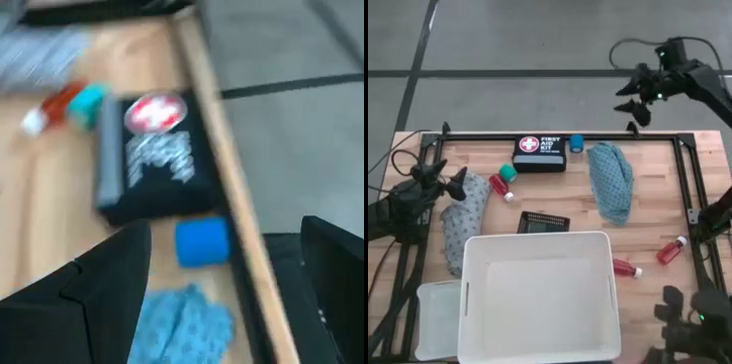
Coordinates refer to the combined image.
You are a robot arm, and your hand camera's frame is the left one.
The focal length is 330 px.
Horizontally, the blue tub near (202, 243) is offset from the gripper to the left.
Measured along the approach axis, the fingertips are short of the blue tub near (202, 243) by 20.0 centimetres.
The TCP, moving up or down in the tool frame to center on the blue tub near (202, 243), needs to go 12.5 centimetres down.
